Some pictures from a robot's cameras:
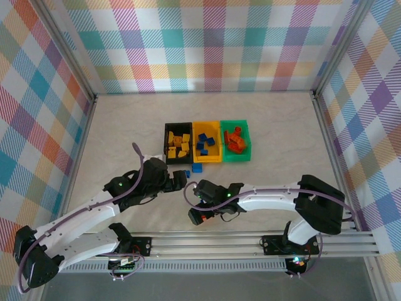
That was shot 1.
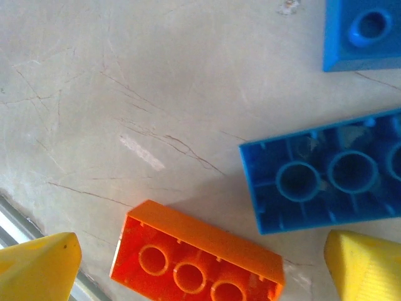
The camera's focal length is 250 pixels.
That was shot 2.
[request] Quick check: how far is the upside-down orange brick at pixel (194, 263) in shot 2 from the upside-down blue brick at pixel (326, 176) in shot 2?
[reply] The real-world distance between the upside-down orange brick at pixel (194, 263) in shot 2 and the upside-down blue brick at pixel (326, 176) in shot 2 is approximately 2.2 inches.
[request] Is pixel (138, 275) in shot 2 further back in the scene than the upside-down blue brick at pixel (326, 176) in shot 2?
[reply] Yep.
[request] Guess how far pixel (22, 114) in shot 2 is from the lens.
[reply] Along the camera's viewing axis, pixel (22, 114) in shot 2 is 5.3 inches out.
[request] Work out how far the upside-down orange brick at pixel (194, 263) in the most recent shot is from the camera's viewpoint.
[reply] The distance between the camera and the upside-down orange brick at pixel (194, 263) in the most recent shot comes out to 3.7 inches.
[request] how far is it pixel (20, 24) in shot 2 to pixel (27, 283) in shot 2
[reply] The straight-line distance between pixel (20, 24) in shot 2 and pixel (27, 283) in shot 2 is 5.1 inches.
